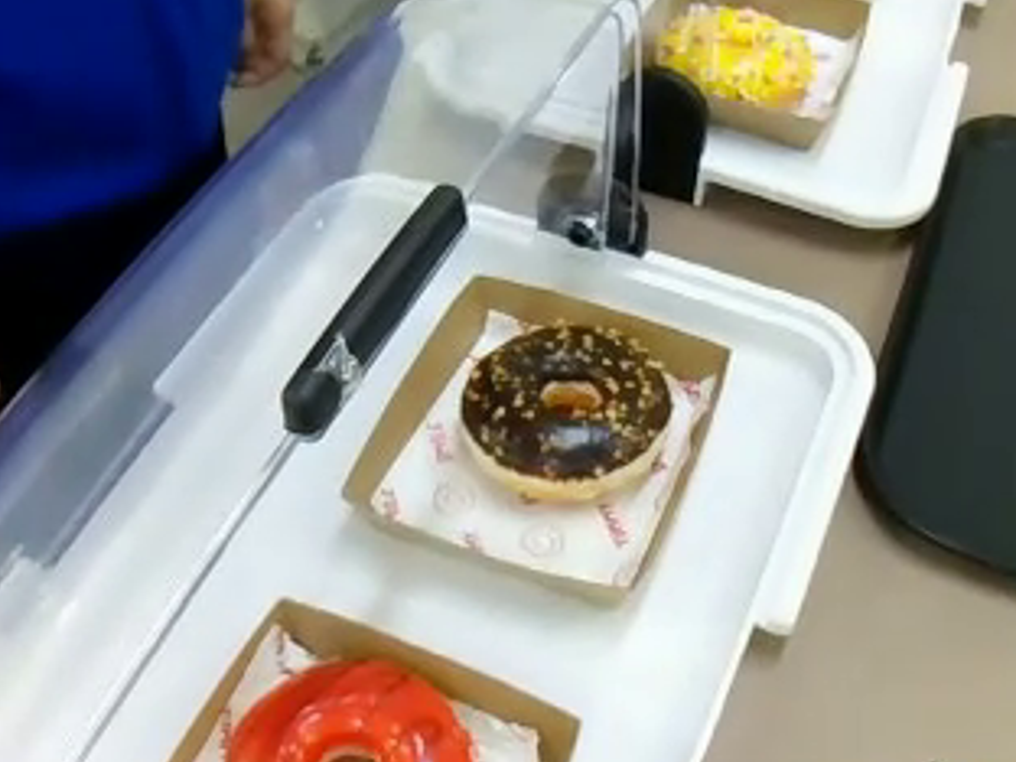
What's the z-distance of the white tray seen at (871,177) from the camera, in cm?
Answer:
The camera is 65.1 cm from the white tray seen at (871,177).
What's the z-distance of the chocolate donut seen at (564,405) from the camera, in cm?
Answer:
The camera is 51.9 cm from the chocolate donut seen at (564,405).
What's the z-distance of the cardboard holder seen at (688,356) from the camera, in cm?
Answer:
The camera is 54.9 cm from the cardboard holder seen at (688,356).
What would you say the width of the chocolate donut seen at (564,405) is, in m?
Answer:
0.091 m, roughly.
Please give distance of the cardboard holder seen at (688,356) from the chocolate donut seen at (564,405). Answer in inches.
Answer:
Around 2.8 in, point to point.
